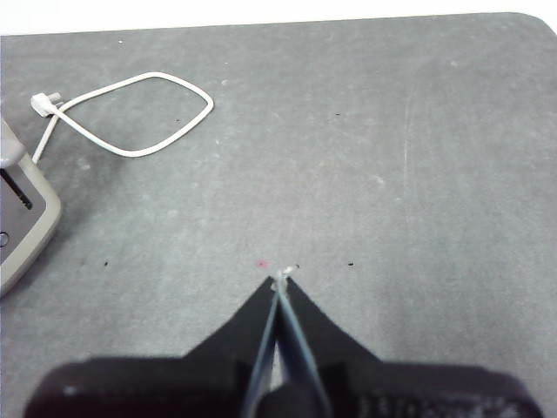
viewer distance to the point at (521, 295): 14 in
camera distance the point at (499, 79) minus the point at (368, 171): 4 in
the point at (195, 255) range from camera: 16 in
